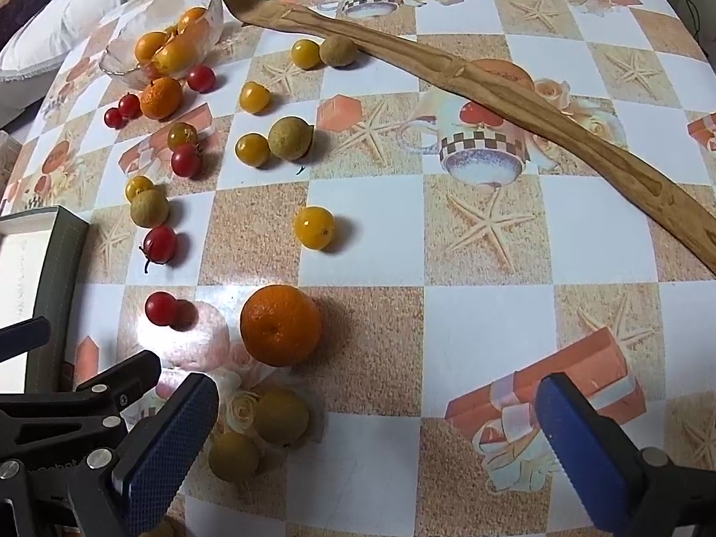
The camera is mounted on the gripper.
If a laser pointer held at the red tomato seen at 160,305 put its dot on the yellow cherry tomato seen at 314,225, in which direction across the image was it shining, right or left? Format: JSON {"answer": "right"}
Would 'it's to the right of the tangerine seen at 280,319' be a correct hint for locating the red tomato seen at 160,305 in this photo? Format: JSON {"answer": "no"}
